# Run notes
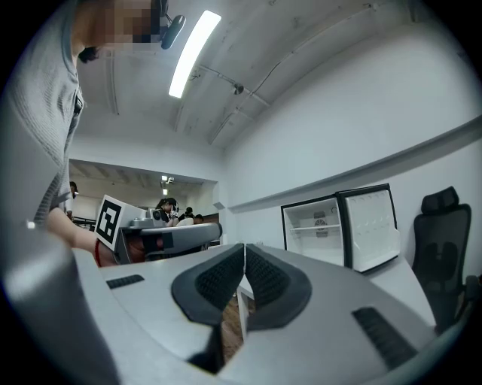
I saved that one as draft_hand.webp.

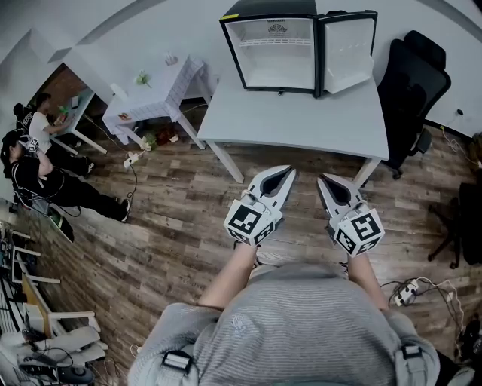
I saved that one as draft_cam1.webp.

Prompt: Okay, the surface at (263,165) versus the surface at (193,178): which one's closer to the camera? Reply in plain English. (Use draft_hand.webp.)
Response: Pretty sure it's the surface at (263,165).

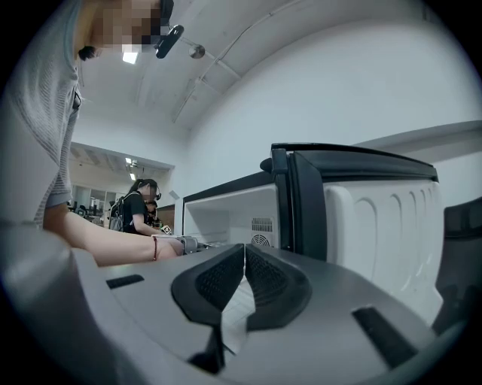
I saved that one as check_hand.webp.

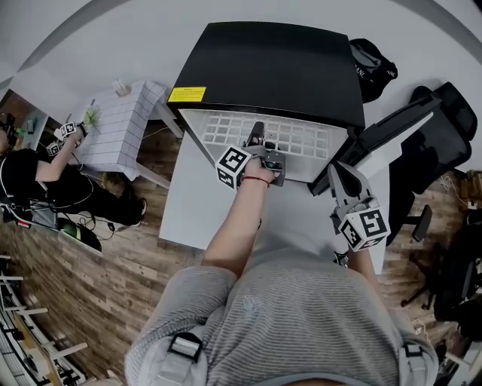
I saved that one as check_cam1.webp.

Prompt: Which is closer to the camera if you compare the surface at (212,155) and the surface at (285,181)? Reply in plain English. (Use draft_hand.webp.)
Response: The surface at (285,181) sits closer.

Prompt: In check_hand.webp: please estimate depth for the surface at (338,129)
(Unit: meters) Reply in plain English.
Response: 0.47 m, roughly.

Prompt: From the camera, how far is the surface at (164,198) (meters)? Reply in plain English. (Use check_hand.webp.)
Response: I'd say 3.03 m.

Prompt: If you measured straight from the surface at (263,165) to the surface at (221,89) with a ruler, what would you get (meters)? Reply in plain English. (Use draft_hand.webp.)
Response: Close to 1.50 m.

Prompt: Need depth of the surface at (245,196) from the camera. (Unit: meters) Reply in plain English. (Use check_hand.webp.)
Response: I'd say 0.21 m.

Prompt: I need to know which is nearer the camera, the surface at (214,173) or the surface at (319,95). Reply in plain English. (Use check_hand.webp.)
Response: Looks like the surface at (319,95).

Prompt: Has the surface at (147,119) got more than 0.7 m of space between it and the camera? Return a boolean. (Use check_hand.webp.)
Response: true

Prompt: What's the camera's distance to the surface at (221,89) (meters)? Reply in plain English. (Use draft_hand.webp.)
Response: It's roughly 1.55 m from the lens.

